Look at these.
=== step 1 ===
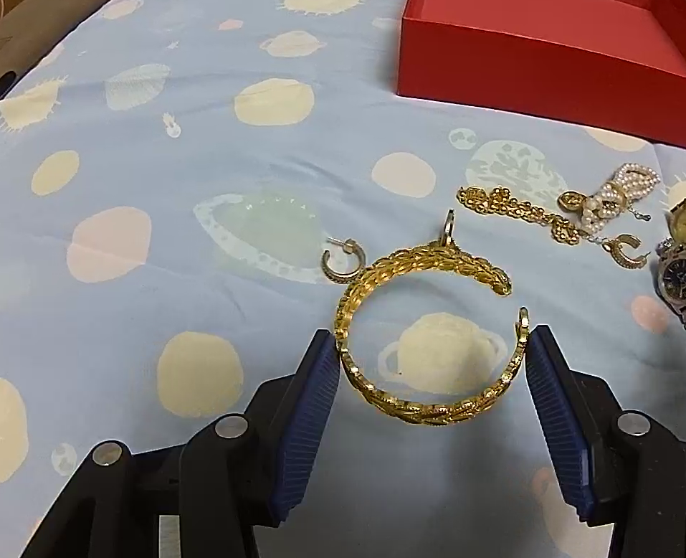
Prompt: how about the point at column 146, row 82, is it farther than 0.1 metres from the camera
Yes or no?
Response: yes

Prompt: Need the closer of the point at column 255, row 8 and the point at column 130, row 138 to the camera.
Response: point at column 130, row 138

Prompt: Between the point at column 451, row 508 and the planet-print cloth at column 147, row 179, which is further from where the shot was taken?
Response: planet-print cloth at column 147, row 179

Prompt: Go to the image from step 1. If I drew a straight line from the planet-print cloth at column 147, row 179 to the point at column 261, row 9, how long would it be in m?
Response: 0.180

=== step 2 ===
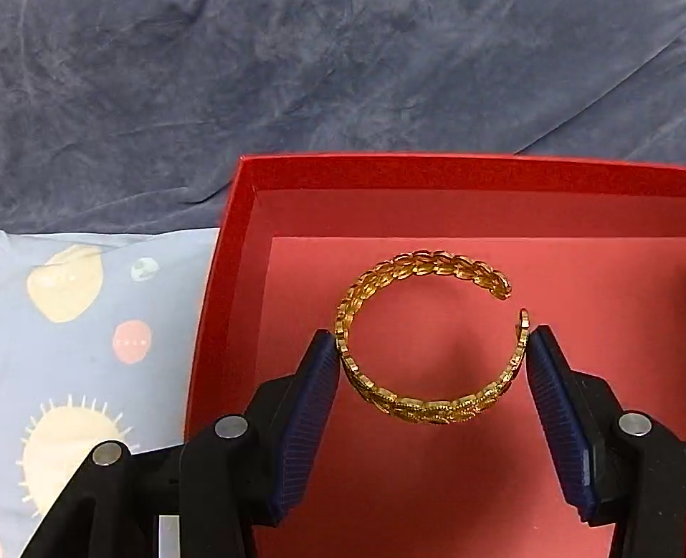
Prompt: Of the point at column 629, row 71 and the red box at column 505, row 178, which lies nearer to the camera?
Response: red box at column 505, row 178

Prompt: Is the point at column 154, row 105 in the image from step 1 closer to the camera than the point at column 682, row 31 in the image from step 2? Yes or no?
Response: yes

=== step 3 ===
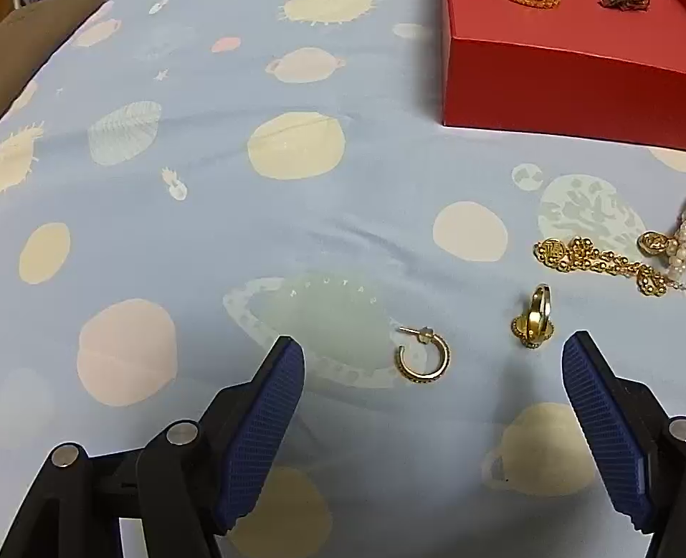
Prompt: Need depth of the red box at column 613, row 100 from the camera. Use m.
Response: 0.161

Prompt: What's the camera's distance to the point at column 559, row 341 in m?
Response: 0.141

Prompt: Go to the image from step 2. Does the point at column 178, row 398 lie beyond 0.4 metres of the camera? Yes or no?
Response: no

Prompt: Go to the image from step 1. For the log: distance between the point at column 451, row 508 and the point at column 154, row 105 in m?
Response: 0.249

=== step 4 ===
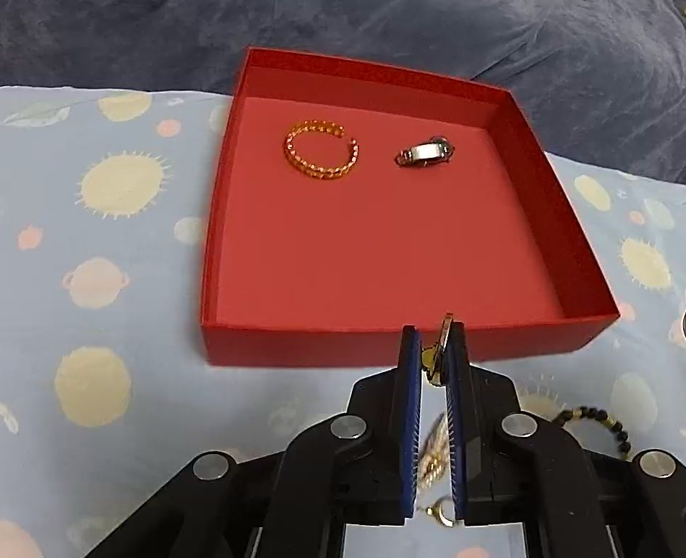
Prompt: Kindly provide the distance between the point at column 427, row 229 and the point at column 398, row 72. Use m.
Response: 0.141

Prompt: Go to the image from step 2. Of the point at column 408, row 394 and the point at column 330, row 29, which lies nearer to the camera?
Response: point at column 408, row 394

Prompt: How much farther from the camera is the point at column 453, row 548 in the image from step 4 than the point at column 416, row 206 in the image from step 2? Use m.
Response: 0.033

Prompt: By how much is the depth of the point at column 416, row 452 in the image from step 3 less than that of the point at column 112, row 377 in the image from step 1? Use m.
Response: 0.023

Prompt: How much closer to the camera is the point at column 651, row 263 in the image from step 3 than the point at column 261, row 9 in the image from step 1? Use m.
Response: 0.140

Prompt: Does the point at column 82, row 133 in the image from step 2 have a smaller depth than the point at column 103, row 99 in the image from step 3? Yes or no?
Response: no

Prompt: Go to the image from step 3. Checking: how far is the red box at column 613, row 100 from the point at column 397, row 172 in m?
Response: 0.105

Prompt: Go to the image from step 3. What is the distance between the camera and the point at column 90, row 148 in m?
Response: 0.209

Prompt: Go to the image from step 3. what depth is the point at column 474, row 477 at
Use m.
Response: 0.123

